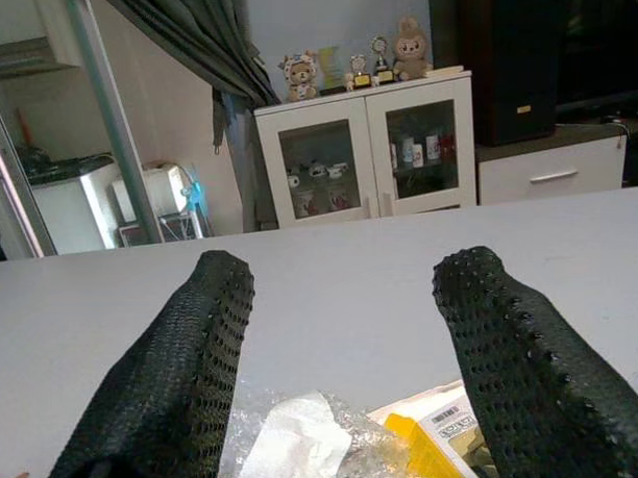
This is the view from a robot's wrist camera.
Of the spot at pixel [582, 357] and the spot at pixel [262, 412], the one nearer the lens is the spot at pixel [582, 357].
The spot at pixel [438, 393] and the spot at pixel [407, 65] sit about 137 cm from each other.
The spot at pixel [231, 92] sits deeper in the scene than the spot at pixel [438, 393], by 119 cm.
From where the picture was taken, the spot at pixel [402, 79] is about 143 cm away.
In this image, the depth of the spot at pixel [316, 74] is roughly 140 cm.
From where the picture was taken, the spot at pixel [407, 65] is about 142 cm away.
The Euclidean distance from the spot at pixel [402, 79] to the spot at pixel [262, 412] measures 141 cm.
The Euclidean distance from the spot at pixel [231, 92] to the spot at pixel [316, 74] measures 29 cm.
